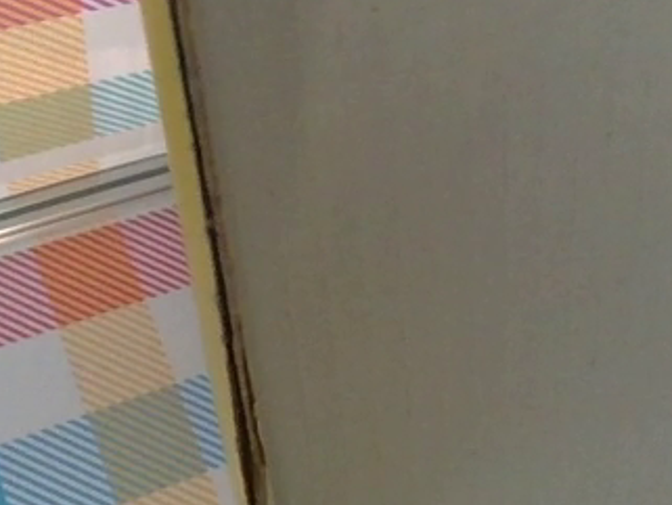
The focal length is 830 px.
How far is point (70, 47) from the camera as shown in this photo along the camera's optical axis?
60.4cm

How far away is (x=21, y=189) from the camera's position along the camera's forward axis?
756 mm

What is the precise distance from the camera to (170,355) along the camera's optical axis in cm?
76.8

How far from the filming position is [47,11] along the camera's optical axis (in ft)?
1.83

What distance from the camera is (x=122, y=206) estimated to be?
80.5cm

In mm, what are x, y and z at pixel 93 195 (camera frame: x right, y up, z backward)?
(-239, 56, -792)

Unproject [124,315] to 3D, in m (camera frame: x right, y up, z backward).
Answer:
(-0.203, -0.060, -0.772)

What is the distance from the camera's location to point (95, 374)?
2.445 ft

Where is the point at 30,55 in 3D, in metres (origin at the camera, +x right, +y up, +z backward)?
(-0.226, 0.146, -0.592)

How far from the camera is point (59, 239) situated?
0.79 metres

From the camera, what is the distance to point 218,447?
2.441 feet

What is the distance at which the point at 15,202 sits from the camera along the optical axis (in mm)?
761
